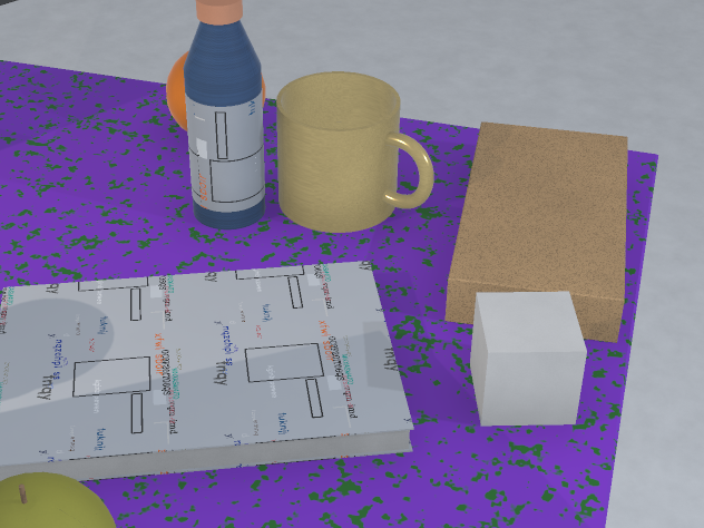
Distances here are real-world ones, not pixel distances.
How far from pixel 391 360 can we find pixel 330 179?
165 millimetres

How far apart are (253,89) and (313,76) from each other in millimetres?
79

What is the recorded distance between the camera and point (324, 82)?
0.91 meters

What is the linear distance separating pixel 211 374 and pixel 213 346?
0.083 feet

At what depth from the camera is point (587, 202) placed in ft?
2.83

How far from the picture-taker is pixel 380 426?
705 millimetres

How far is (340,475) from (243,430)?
59 mm

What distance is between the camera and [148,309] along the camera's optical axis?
2.581 feet

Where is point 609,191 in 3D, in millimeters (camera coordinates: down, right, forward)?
(-50, 177, 874)

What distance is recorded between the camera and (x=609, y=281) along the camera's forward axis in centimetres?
78.9

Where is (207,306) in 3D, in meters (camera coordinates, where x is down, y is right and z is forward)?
(0.027, -0.090, 0.789)

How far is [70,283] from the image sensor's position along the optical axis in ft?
2.65

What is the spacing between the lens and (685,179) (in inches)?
97.35

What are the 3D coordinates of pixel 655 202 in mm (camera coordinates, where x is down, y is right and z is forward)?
(-117, 575, 2407)

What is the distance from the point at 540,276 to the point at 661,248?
1.55 m

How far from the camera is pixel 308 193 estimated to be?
2.872ft

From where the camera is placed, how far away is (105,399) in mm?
719

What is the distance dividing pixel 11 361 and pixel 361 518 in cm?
23.1
